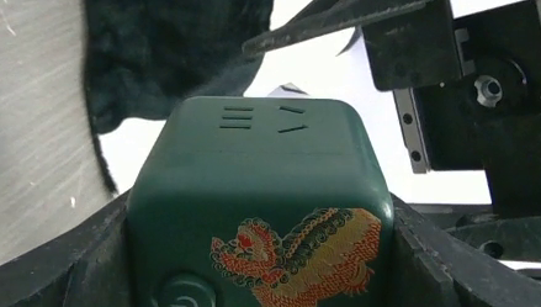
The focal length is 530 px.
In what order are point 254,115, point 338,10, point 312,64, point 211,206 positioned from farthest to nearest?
point 312,64, point 338,10, point 254,115, point 211,206

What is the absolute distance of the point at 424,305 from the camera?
0.285ft

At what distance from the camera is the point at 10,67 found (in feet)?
1.13

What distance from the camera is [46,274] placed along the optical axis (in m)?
0.08

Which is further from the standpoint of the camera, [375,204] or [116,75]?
[116,75]

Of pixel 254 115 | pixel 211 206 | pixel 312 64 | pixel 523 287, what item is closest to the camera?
pixel 523 287

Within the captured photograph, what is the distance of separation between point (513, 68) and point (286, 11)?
0.27 m

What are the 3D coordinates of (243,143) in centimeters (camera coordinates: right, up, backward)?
(-0.6, 0.2, -12.2)

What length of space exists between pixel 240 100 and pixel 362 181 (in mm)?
48

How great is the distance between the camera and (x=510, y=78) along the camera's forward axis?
23.0 centimetres

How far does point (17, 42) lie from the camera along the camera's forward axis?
13.70 inches

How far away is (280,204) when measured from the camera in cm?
10.6

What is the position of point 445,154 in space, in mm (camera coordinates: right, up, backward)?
(88, 0, -269)

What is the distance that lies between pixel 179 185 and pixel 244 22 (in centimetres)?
35.4

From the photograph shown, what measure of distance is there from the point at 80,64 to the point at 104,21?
0.04 metres

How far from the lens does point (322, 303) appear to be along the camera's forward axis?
0.373 feet

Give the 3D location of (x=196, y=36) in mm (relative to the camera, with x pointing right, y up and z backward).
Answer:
(-61, 97, -437)

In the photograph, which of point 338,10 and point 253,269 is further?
point 338,10

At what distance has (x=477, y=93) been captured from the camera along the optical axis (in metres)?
0.24

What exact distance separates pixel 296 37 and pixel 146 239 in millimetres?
125

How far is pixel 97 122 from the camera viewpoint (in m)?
0.44

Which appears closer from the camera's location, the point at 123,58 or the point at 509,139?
the point at 509,139

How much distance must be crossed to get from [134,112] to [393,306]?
382mm
